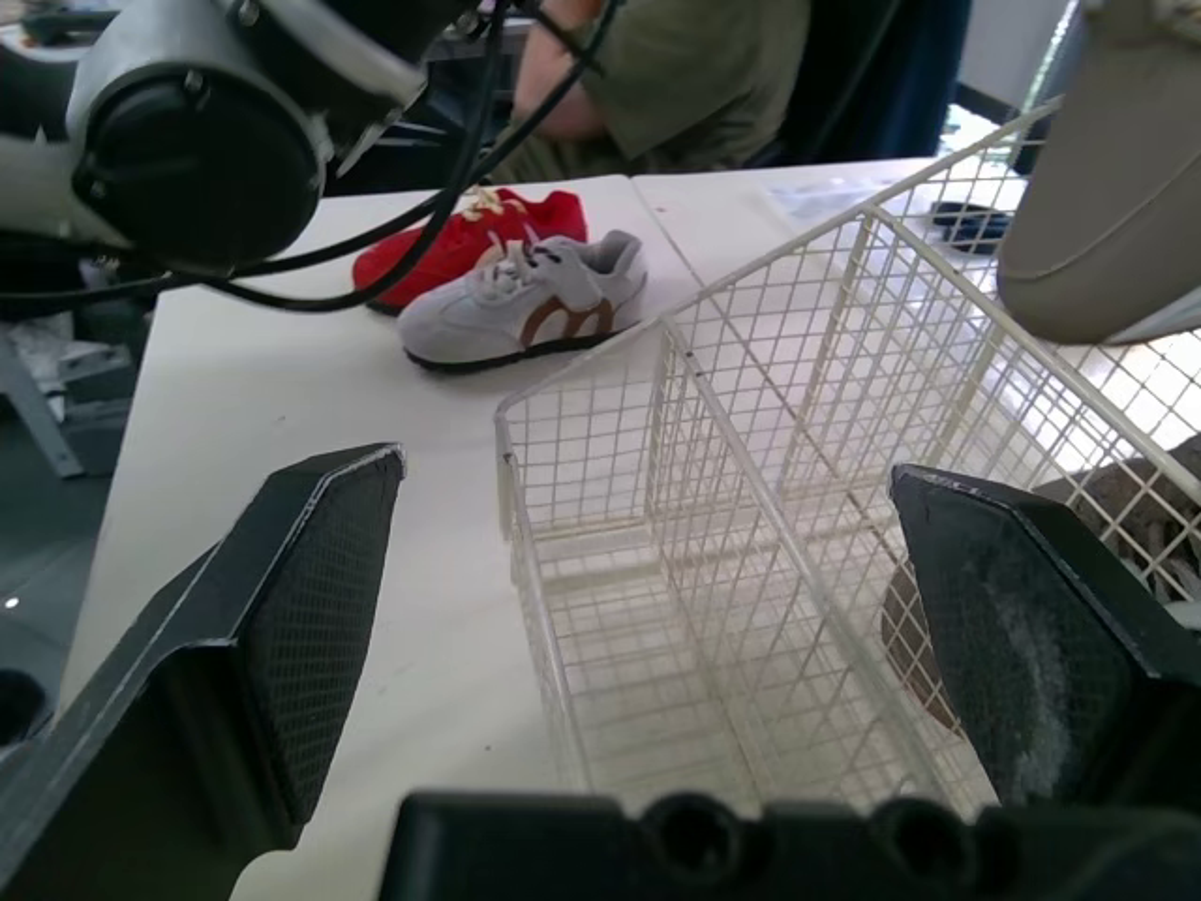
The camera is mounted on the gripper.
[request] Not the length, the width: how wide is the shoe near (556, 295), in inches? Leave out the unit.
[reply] 2.7
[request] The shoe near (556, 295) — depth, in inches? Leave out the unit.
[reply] 17.8
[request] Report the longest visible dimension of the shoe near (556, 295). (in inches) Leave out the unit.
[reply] 6.6
